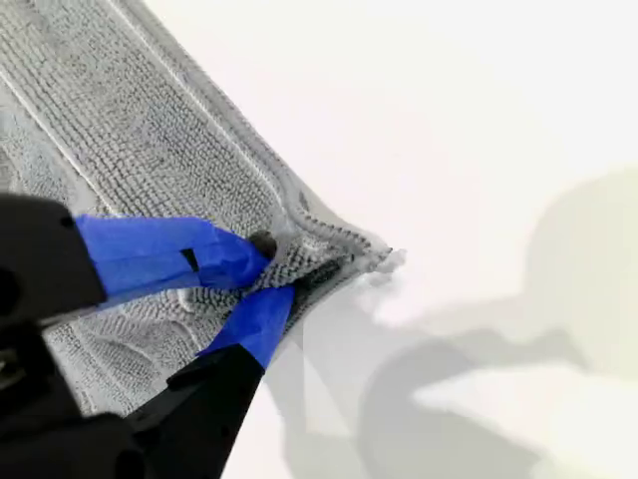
Which lies at a shorter distance from the camera: pixel (609, 70) or pixel (338, 188)? Answer in a sentence.
=> The closer one is pixel (609, 70).
From this vantage point, how far off is pixel (538, 304)? Answer in a sentence.
=> Its depth is about 11.6 centimeters.
Tell me how far into the scene pixel (387, 344) sits, measured from the camera. Tell me briefly.
=> Roughly 13.6 centimeters.
Distance between pixel (538, 304) and pixel (493, 274) please
Tell me briefly.
=> Looks like 1.3 centimeters.
Range to pixel (317, 97)? Tell me briefly.
=> Estimated at 12.6 centimeters.
What's the depth to pixel (386, 305)? Tell me briefly.
=> Roughly 13.3 centimeters.
